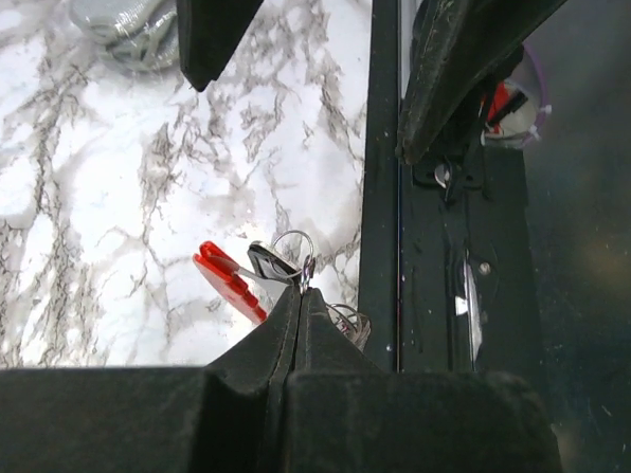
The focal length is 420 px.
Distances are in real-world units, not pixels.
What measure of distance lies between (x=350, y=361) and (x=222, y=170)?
354mm

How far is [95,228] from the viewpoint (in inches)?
15.05

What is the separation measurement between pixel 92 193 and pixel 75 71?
0.16 meters

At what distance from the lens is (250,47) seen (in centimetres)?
47.8

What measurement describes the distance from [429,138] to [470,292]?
288 mm

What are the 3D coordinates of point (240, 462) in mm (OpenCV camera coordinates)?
(-10, 29, 53)

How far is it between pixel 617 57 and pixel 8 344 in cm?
69.4

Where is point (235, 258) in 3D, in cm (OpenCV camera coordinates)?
(-7.2, 2.0, 37.4)

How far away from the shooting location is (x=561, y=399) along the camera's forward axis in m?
0.33

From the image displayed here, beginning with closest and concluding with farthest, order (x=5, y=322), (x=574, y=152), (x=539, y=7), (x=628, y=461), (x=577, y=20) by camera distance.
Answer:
(x=539, y=7)
(x=628, y=461)
(x=5, y=322)
(x=574, y=152)
(x=577, y=20)

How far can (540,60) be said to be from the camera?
1.576ft

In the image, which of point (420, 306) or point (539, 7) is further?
point (420, 306)

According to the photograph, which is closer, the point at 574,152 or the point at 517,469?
the point at 517,469

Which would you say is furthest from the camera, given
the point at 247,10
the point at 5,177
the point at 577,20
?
the point at 577,20

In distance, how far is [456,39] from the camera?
0.308 feet

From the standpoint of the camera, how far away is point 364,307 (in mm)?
361

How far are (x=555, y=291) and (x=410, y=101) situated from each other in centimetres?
33.4

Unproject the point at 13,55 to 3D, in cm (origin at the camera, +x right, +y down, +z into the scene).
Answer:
(-33.4, -20.0, 46.3)

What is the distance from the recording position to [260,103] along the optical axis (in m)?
0.45

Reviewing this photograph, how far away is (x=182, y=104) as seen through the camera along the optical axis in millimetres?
443

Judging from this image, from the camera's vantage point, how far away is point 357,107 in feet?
1.47

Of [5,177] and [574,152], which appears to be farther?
[574,152]

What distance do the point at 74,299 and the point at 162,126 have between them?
190 mm
